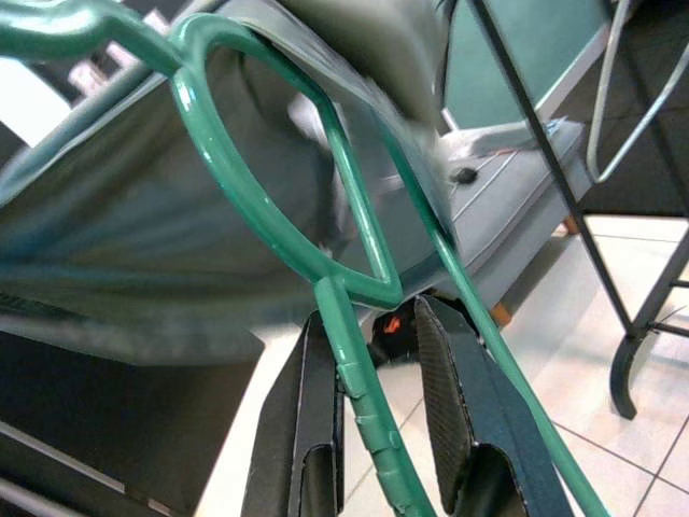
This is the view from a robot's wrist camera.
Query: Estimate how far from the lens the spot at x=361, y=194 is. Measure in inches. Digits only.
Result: 5.3
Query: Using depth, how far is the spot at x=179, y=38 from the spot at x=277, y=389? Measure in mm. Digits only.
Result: 71
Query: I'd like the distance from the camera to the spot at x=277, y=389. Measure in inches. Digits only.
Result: 3.1
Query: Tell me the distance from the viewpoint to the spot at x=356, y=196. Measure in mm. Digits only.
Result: 135
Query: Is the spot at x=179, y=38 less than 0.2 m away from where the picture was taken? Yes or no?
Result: yes
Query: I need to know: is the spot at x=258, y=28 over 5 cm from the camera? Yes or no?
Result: yes
